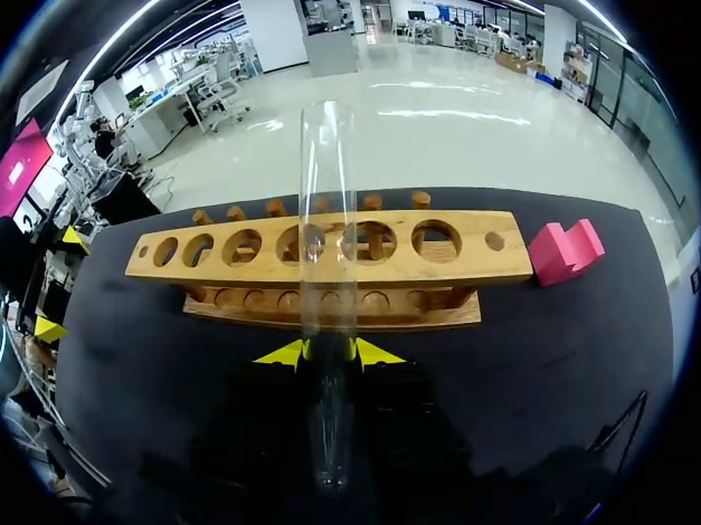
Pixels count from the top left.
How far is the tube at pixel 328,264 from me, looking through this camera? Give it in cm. It's 8.4 centimeters away.
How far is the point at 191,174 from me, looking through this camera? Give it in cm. It's 174.5 centimeters away.
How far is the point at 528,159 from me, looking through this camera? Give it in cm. It's 145.4 centimeters away.
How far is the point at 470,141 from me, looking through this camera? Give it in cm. It's 158.4 centimeters away.
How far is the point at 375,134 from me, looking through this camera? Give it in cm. It's 168.9 centimeters away.
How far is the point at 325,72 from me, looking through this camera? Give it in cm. It's 262.3 centimeters away.
